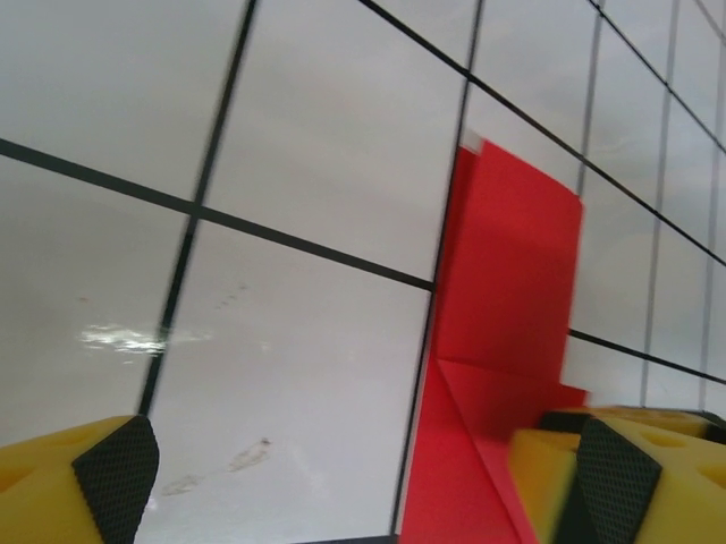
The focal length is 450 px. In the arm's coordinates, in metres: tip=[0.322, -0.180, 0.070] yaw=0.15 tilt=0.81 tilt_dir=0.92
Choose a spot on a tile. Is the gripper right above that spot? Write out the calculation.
Tile: pixel (244, 459)
Where the gripper would land: (251, 392)
Error right in the image ≈ -0.001 m
Error up in the image ≈ -0.021 m
Image right, in the arm's axes = (cos(yaw), sin(yaw)) = (cos(0.15), sin(0.15)) = (0.989, 0.149)
Image up, in the arm's axes = (-sin(yaw), cos(yaw)) = (-0.149, 0.989)
Move = error right · image right + error up · image up = -0.001 · (0.989, 0.149) + (-0.021) · (-0.149, 0.989) = (0.002, -0.021) m
Target = tip + move = (0.322, -0.180) + (0.002, -0.021) = (0.324, -0.201) m
Length of the move = √(0.002² + (-0.021)²) = 0.021 m
Lined up (within 0.02 m)? 0.021 ≥ 0.02, so no
